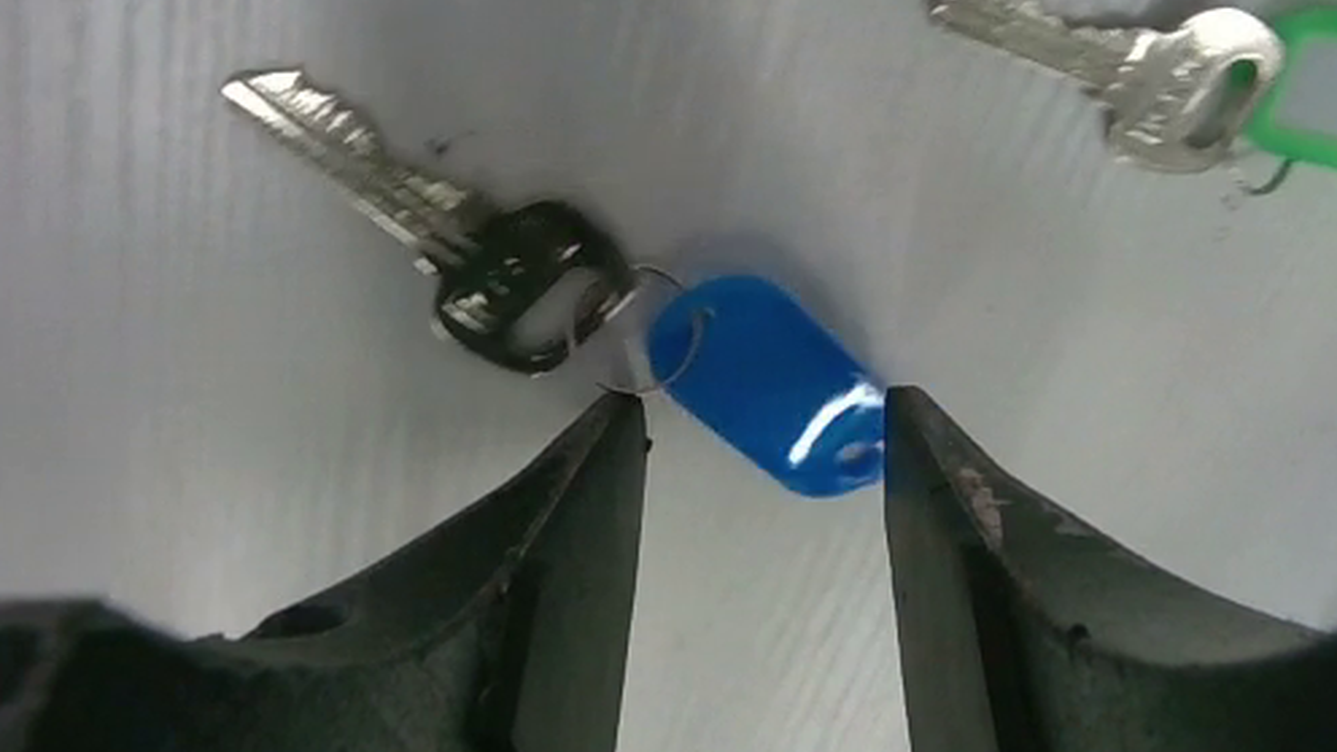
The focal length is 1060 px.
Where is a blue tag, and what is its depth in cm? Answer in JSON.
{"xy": [761, 370], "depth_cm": 14.6}
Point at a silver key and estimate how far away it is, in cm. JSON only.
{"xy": [497, 260], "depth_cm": 13.2}
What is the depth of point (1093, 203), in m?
0.156
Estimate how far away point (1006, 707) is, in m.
0.070
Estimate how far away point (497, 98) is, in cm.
12.5
